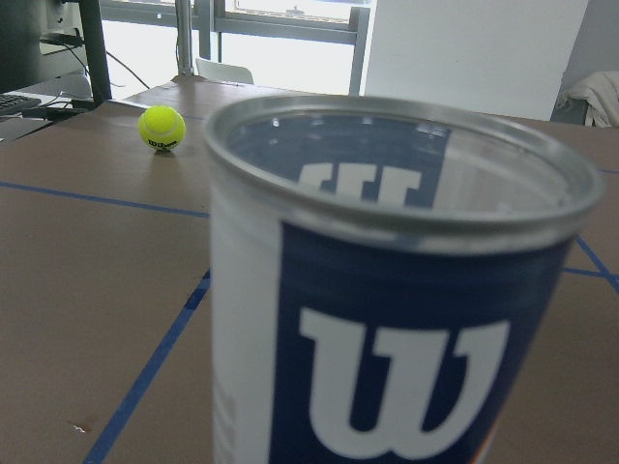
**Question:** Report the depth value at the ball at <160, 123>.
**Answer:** ~66.4 cm.

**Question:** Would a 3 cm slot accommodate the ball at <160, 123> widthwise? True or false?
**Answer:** False.

